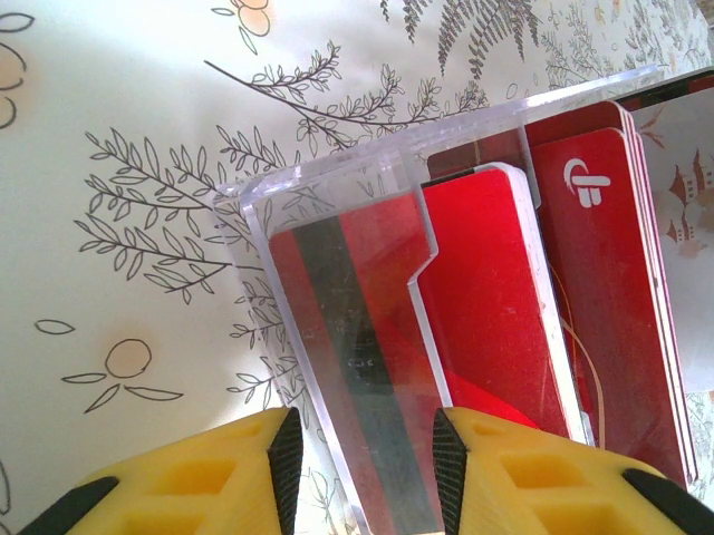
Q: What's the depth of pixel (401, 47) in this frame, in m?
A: The depth is 0.148 meters.
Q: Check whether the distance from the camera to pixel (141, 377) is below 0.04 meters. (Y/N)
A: N
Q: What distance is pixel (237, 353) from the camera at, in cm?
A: Its depth is about 10.4 centimeters.
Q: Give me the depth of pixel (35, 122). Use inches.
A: 3.1 inches, roughly.
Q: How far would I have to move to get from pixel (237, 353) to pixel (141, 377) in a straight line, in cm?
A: 2.1 centimeters
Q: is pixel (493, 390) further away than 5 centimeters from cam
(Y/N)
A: Y
